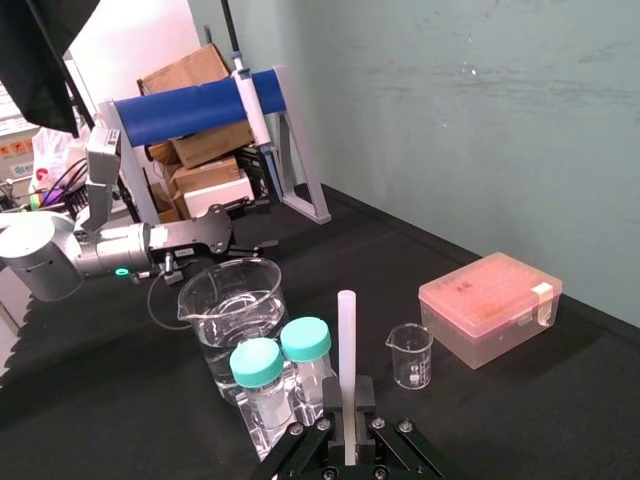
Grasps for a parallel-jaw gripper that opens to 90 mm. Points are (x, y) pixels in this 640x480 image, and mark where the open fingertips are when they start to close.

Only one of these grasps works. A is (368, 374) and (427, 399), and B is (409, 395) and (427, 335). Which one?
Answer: B

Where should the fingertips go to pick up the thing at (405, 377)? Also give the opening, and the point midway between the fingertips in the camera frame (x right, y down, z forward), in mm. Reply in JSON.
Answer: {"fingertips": [[377, 362], [445, 361]], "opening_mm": 63, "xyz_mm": [82, 110, 373]}

